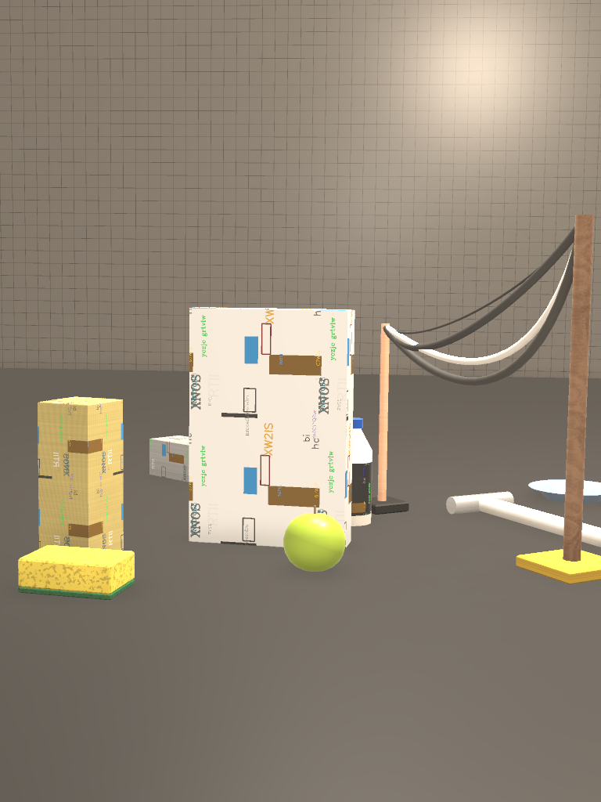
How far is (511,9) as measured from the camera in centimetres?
435.1

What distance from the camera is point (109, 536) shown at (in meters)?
1.335

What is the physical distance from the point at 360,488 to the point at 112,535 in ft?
1.351

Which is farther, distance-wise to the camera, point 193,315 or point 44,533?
point 193,315

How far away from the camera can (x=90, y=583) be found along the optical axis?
3.987 ft

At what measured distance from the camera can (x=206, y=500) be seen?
1.486m

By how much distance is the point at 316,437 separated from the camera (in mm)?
1447

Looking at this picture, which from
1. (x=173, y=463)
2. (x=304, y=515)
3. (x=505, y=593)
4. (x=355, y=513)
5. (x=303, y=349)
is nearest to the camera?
(x=505, y=593)

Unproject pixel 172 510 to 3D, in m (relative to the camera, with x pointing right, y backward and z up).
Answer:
(-0.197, -1.709, -0.168)

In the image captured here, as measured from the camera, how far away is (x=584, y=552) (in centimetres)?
139.9

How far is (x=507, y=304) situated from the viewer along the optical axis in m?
1.444

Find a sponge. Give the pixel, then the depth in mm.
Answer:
(77, 572), 1218 mm

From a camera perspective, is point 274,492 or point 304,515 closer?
point 304,515

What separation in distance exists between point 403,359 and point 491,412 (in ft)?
4.527

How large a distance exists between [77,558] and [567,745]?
0.610 m

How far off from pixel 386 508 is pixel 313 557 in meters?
0.402

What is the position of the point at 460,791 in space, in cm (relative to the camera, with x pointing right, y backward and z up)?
(10.9, -75.9, -26.7)

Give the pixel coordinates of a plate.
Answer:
[559,488]

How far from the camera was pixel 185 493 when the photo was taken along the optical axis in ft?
6.059
